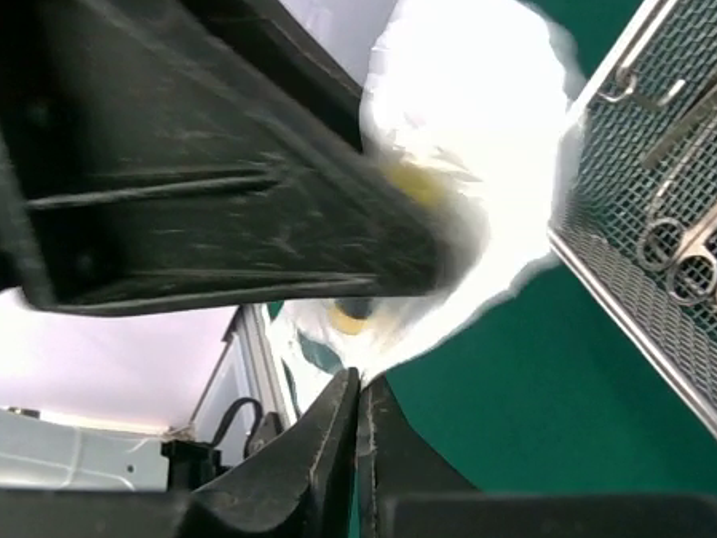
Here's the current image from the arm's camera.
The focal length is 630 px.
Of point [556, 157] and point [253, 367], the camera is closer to point [556, 157].
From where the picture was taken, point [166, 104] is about 5 inches away.
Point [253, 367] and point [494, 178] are 28 inches apart.
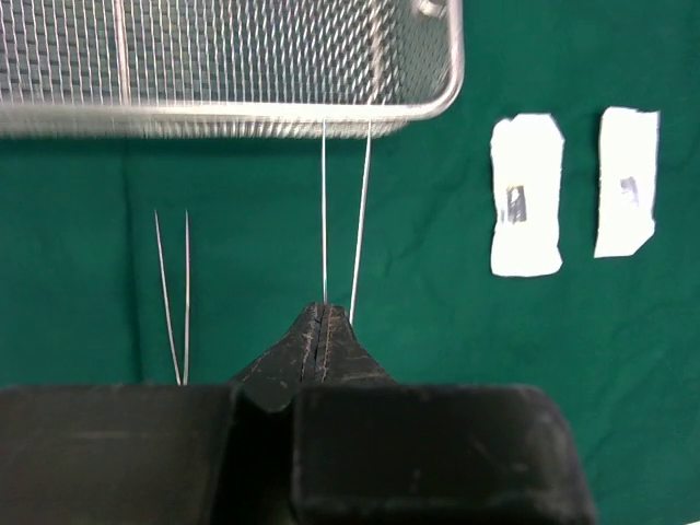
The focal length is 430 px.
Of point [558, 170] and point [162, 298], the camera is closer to point [162, 298].
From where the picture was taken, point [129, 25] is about 10 inches away.
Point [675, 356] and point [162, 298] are 16 inches apart.
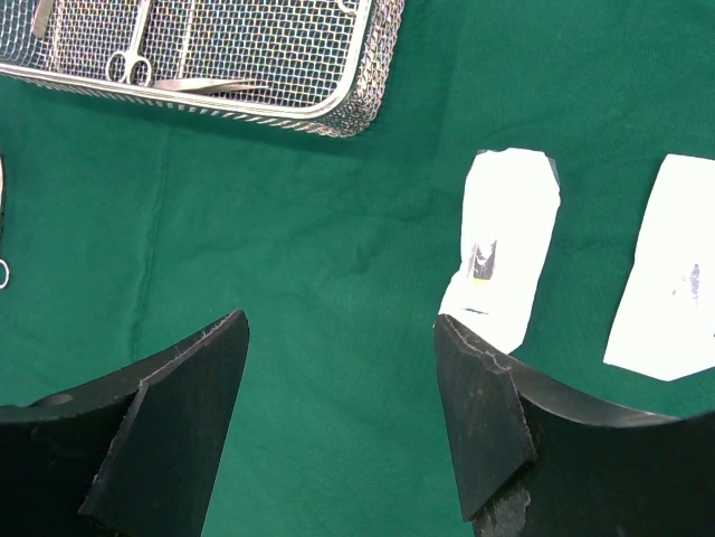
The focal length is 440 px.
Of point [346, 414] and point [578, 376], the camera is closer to point [578, 376].
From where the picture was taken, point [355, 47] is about 9 inches away.
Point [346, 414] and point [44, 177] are 14 inches apart.
